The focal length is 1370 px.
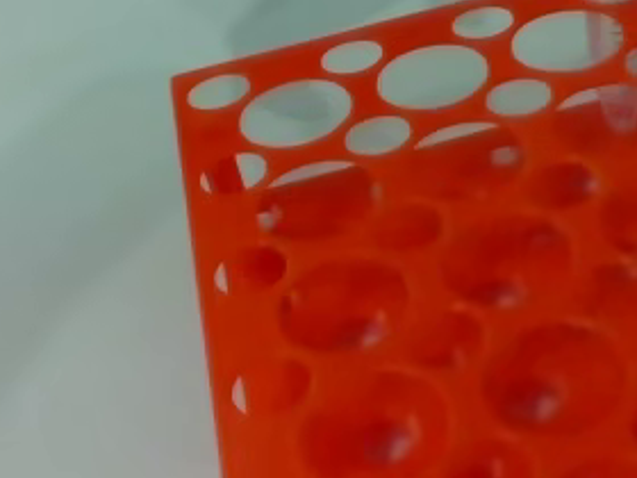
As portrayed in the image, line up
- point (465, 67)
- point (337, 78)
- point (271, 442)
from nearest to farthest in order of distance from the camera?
1. point (271, 442)
2. point (337, 78)
3. point (465, 67)

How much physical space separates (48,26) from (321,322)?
0.252 m

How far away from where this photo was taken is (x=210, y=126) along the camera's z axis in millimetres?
350

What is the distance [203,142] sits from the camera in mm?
347

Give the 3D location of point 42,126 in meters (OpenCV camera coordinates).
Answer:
(-0.093, -0.038, 0.477)

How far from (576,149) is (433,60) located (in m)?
0.145

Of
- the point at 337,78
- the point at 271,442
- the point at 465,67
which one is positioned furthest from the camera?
the point at 465,67

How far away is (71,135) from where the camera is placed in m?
0.470

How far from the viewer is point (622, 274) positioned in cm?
29.1

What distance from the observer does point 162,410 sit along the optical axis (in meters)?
0.372

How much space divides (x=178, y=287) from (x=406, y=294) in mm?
116

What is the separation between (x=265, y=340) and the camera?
297 mm

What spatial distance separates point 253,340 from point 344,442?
0.030 meters

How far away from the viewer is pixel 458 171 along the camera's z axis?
0.330 metres

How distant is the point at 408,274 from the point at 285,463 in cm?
5.3

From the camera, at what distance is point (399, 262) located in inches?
12.04

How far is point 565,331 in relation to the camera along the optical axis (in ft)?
0.937

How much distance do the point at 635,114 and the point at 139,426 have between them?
152 mm

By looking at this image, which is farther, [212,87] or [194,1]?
[194,1]

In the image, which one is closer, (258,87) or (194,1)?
(258,87)

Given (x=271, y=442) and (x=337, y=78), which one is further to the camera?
(x=337, y=78)

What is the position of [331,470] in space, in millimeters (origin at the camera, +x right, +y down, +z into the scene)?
(3, 46, 277)

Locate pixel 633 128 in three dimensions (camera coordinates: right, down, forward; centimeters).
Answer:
(7.6, -2.7, 32.8)
